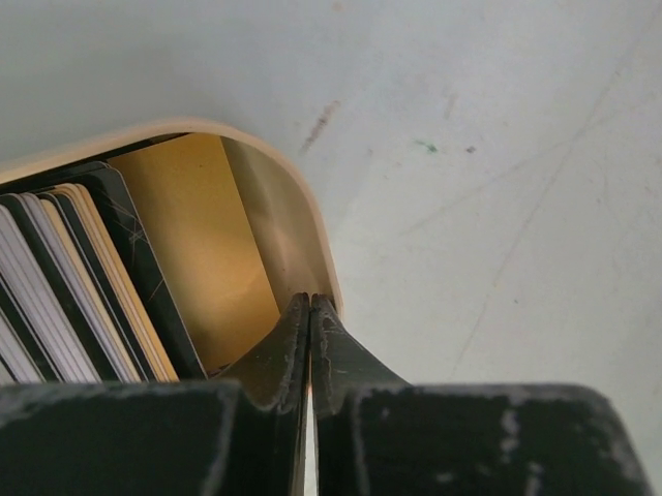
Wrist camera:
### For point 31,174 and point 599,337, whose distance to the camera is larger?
point 599,337

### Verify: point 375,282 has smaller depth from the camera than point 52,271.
no

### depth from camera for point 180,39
around 14.0 cm

